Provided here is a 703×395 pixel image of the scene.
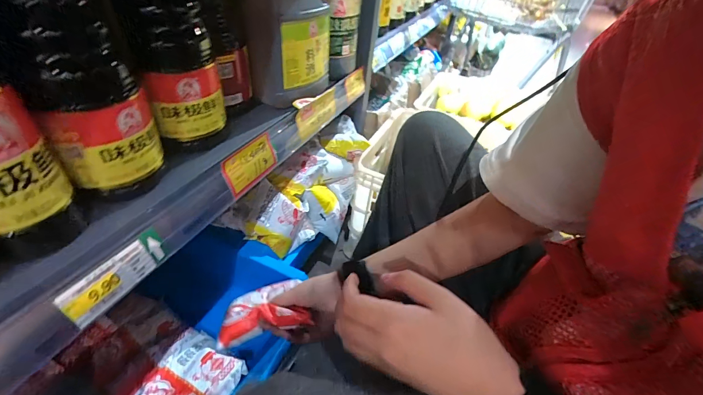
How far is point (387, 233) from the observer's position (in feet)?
1.92

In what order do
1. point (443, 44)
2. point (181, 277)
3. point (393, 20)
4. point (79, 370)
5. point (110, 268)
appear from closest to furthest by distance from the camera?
point (110, 268) → point (79, 370) → point (181, 277) → point (393, 20) → point (443, 44)

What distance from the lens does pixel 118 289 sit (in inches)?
11.92

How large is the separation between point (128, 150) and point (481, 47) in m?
2.45

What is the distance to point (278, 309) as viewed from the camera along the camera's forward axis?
38.6 centimetres

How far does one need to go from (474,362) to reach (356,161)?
21.65 inches

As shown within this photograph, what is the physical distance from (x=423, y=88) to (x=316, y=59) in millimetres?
610

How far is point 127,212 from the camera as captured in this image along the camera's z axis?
0.34 m

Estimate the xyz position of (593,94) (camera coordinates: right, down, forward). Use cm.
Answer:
(17.4, -7.4, 23.6)

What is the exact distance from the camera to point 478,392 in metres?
0.20

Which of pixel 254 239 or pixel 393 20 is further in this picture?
pixel 393 20

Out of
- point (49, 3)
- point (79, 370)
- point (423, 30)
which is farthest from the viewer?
point (423, 30)

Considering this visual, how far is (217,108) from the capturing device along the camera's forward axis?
419 mm

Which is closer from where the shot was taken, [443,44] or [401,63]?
[401,63]

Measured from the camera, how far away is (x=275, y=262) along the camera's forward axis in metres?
0.55

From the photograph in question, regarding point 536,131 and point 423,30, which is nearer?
point 536,131

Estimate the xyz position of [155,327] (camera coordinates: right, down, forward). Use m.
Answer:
(-0.317, 0.210, 0.529)

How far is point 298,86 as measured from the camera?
1.772ft

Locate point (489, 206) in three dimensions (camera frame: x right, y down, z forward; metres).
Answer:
(0.155, 0.010, 0.368)

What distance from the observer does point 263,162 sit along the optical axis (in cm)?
46.1

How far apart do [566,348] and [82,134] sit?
1.491ft

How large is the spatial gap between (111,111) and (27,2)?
0.09 meters

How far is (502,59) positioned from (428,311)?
262.4 cm
